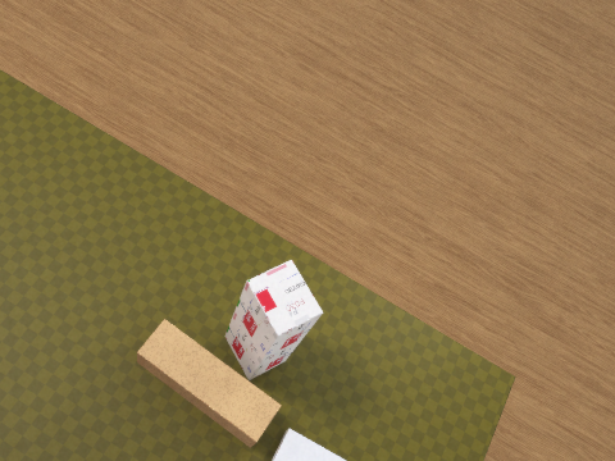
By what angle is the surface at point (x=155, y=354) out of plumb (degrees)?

About 89 degrees

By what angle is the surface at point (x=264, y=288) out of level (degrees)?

About 0 degrees

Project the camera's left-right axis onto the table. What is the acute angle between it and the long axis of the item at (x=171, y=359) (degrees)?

About 33 degrees

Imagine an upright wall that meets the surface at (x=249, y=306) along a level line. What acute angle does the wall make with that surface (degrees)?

About 0 degrees

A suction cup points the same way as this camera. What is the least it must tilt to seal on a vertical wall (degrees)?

About 62 degrees

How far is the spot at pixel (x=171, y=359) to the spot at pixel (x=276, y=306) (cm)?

About 18 cm

